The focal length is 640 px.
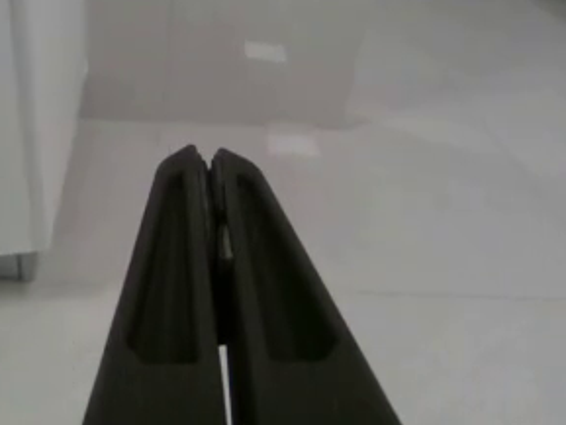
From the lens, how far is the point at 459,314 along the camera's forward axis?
1.063 meters

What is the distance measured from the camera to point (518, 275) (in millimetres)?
1153

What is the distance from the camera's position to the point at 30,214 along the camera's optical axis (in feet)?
2.723

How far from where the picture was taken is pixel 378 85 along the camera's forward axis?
1572 mm

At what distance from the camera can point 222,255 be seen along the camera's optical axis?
0.319 feet

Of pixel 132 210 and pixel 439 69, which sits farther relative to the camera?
pixel 439 69

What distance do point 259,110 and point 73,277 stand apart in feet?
2.212

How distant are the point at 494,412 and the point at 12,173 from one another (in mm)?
723

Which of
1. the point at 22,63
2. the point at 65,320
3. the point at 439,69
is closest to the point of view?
the point at 22,63

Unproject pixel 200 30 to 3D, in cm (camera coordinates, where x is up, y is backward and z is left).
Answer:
(38.8, -133.8, 17.7)

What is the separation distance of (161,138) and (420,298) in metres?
0.566

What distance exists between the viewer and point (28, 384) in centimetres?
81.6

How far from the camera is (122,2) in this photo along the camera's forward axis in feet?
4.121

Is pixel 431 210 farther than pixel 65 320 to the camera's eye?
Yes

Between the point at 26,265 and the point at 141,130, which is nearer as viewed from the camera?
the point at 26,265

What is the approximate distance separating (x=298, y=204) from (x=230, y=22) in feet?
1.436

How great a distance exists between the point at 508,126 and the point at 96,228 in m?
0.949

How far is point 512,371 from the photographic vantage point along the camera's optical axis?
99.7 cm

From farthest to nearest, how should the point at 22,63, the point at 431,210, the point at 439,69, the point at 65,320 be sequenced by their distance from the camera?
the point at 439,69 → the point at 431,210 → the point at 65,320 → the point at 22,63

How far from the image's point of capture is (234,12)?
1.333m

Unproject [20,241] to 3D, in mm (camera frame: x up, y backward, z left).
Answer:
(-44, -856, 372)

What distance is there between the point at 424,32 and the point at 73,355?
4.481ft

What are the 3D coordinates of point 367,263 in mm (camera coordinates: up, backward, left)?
(-86, -1113, -134)
